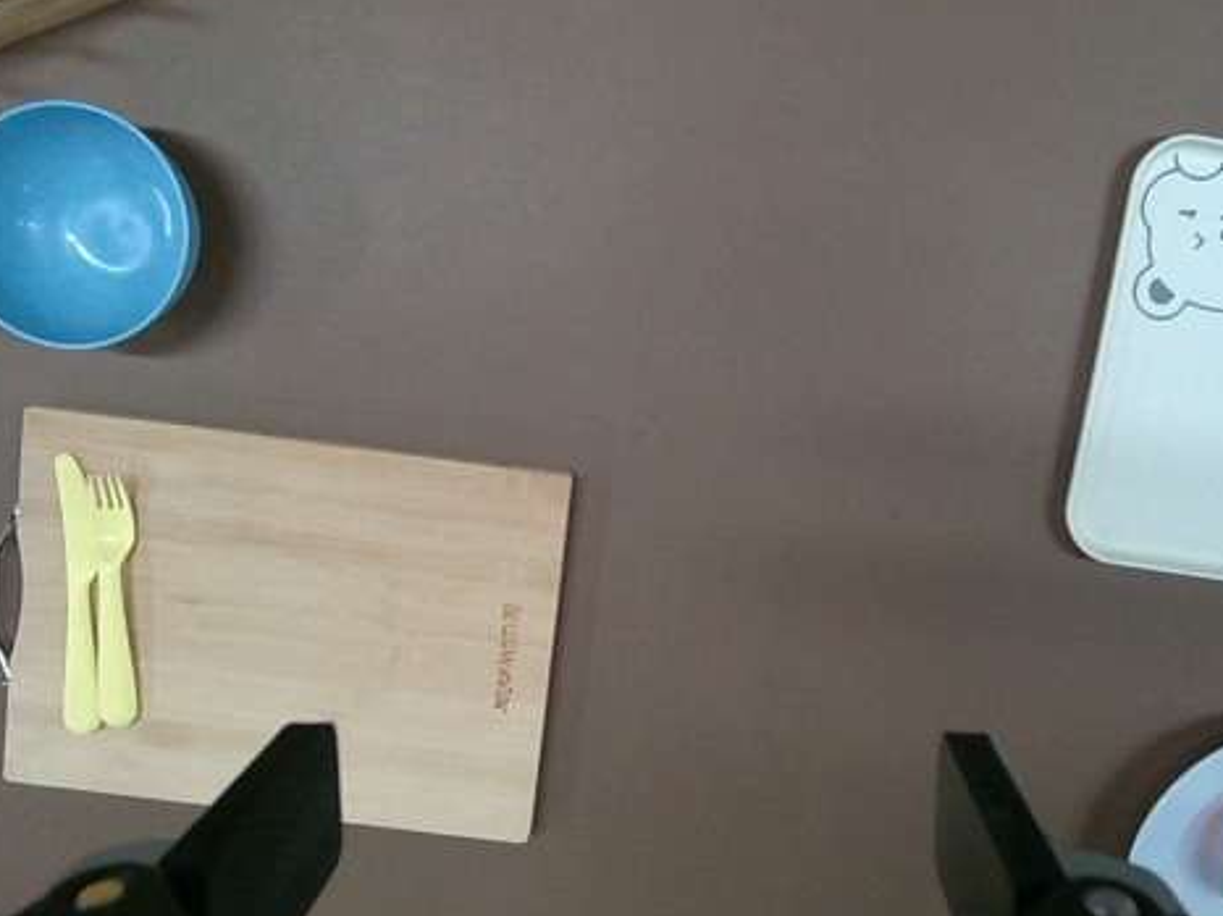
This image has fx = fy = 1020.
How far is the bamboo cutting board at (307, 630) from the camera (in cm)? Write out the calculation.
Real size ~ 32.8 cm
Edge pixels: (22, 594), (553, 661)
Size in pixels = sqrt((553 - 22)**2 + (661 - 594)**2) = 535 px
Depth = focal length * real size / size in pixels = 1020 * 32.8 / 535 = 62.5 cm
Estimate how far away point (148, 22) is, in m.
0.592
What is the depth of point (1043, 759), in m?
0.657
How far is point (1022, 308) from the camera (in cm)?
62.5
